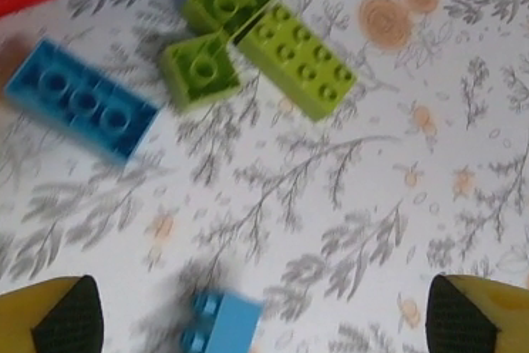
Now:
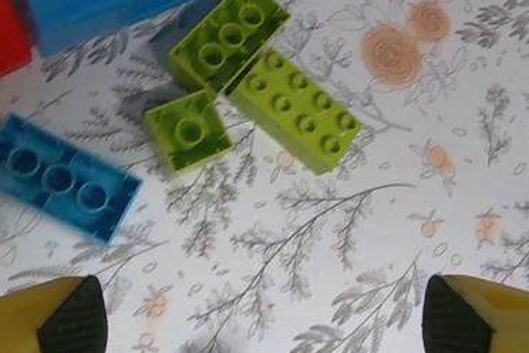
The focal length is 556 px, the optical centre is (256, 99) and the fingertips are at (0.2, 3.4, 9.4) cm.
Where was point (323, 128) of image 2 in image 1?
[322, 78]
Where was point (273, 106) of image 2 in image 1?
[279, 54]
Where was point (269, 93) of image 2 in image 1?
[275, 42]
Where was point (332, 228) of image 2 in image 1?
[324, 171]
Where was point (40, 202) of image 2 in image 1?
[65, 123]
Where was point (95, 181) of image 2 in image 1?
[117, 106]
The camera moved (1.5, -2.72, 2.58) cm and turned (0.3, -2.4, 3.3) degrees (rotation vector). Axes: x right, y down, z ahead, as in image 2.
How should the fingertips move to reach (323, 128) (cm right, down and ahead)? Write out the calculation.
Same point in image 1: (322, 78)
Lens distortion: small
With the camera's turn undone = (322, 78) rotated by (-0.3, 2.4, -3.3) degrees = (344, 76)
Parallax in y = 76 - 128 = -52 px
Pixels from centre = 76 - 99 = -23 px
Depth = (focal length * move down - pixels from centre * move ahead) / parallax = (556 * (-2.72) - (-23) * 2.58) / (-52) = (-1512.32 - (-59.34)) / (-52) = -1452.98 / (-52) = 27.9 cm
Right of the camera = (x - centre x) * depth / focal length = (323 - 256) * 27.9 / 556 = 3.4 cm
Down from the camera = (y - centre y) * depth / focal length = (128 - 99) * 27.9 / 556 = 1.5 cm
From the fingertips = (right, down, depth) - fingertips = (3.4, 1.5, 27.9) - (0.2, 3.4, 9.4) = (3.2, -1.9, 18.5) cm
Between the fingers? no
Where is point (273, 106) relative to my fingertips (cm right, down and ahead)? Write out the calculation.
Same point in image 1: (279, 54)
Lens distortion: small
With the camera's turn undone = (279, 54) rotated by (-0.3, 2.4, -3.3) degrees = (300, 55)
Parallax in y = 55 - 106 = -51 px
Pixels from centre = 55 - 99 = -44 px
Depth = (focal length * move down - pixels from centre * move ahead) / parallax = (556 * (-2.72) - (-44) * 2.58) / (-51) = (-1512.32 - (-113.52)) / (-51) = -1398.8 / (-51) = 27.4 cm
Right of the camera = (x - centre x) * depth / focal length = (273 - 256) * 27.4 / 556 = 0.8 cm
Down from the camera = (y - centre y) * depth / focal length = (106 - 99) * 27.4 / 556 = 0.3 cm
From the fingertips = (right, down, depth) - fingertips = (0.8, 0.3, 27.4) - (0.2, 3.4, 9.4) = (0.6, -3.1, 18.0) cm
Between the fingers? no
